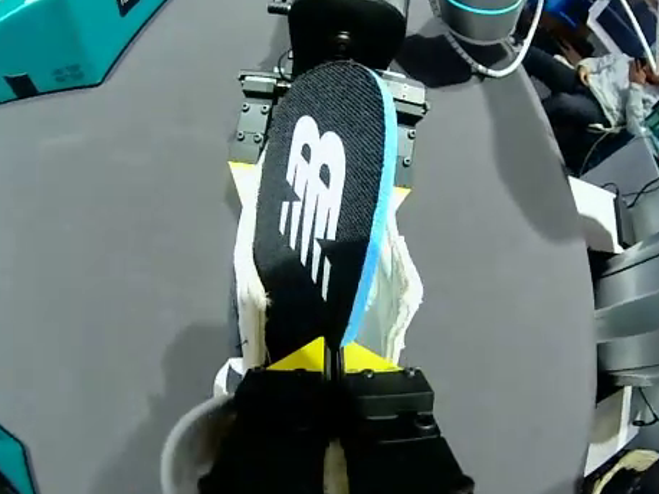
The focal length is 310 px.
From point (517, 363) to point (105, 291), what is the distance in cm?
35.8

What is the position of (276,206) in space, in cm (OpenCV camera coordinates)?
(-2.3, -1.8, 13.3)

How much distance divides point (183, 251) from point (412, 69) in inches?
12.68

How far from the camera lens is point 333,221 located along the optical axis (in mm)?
107

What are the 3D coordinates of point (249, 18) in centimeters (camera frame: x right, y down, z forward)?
(-11.1, -29.6, 30.6)

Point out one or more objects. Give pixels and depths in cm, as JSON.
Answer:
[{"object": "insole", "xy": [321, 200], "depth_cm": 11.2}]

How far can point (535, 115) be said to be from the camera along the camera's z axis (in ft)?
1.127

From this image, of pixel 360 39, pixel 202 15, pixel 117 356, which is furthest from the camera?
pixel 202 15

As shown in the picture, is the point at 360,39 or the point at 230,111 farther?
the point at 230,111

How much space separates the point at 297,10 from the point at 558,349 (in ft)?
1.196

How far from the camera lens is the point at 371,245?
0.096 m

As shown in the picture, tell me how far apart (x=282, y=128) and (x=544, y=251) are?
29.5 centimetres

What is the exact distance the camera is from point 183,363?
0.625 ft

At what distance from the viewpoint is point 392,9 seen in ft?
0.378

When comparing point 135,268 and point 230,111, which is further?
point 230,111

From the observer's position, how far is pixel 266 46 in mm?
292

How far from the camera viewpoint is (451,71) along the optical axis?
333 mm

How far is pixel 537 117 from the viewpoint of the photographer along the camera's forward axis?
0.344 meters
